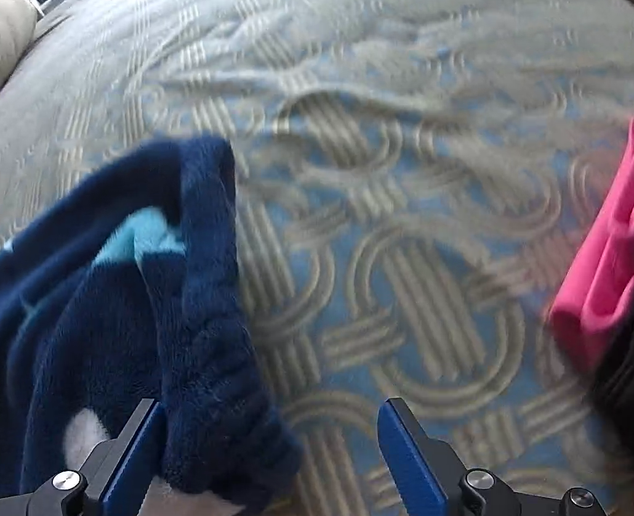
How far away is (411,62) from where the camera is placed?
237 millimetres

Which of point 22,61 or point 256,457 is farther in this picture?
point 22,61

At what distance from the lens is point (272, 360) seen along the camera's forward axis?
0.16 metres

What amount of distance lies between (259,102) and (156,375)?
0.636ft

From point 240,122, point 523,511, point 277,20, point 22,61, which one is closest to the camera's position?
point 523,511

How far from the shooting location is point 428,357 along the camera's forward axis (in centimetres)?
14.9

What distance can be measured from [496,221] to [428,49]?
15.2cm

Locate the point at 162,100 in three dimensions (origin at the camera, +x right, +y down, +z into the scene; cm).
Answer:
(-12.4, -13.6, 28.3)

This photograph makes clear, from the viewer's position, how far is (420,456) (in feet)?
0.27

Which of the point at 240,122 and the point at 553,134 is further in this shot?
the point at 240,122

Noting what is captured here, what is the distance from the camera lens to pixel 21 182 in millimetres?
303

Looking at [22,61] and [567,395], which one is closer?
[567,395]

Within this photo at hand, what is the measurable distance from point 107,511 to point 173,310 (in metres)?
0.07

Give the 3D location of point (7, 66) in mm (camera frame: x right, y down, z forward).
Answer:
(-689, -485, 584)

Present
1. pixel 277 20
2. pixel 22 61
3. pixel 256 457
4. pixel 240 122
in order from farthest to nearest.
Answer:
pixel 22 61 > pixel 277 20 > pixel 240 122 > pixel 256 457

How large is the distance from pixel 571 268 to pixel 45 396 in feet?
0.77

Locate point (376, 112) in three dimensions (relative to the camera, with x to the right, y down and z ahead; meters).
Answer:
(0.037, -0.088, 0.218)

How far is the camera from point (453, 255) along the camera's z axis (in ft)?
0.55

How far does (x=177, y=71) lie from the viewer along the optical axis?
0.30 meters

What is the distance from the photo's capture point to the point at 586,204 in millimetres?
163

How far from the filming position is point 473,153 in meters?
0.19

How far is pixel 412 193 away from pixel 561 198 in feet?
0.27

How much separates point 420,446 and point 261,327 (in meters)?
0.10
